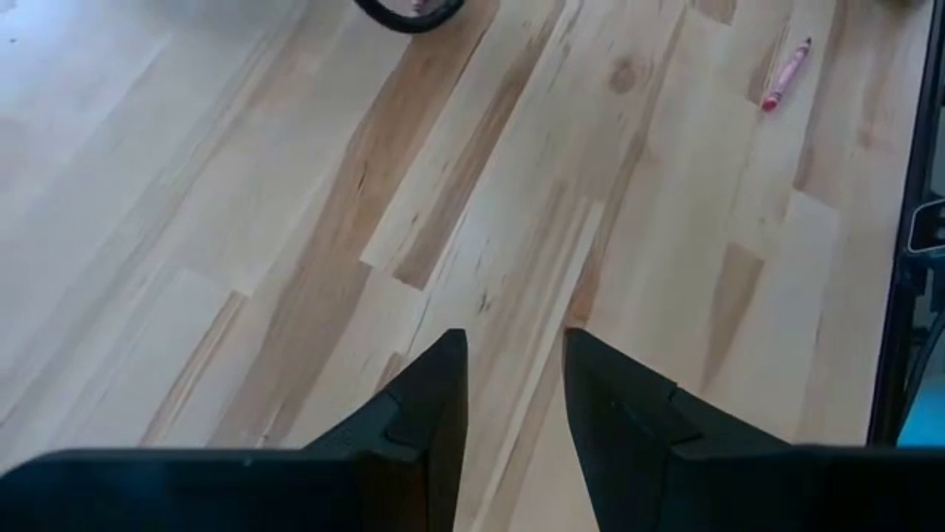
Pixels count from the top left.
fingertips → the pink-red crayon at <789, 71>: 427 mm
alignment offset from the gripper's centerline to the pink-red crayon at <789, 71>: right by 253 mm, up by 76 mm
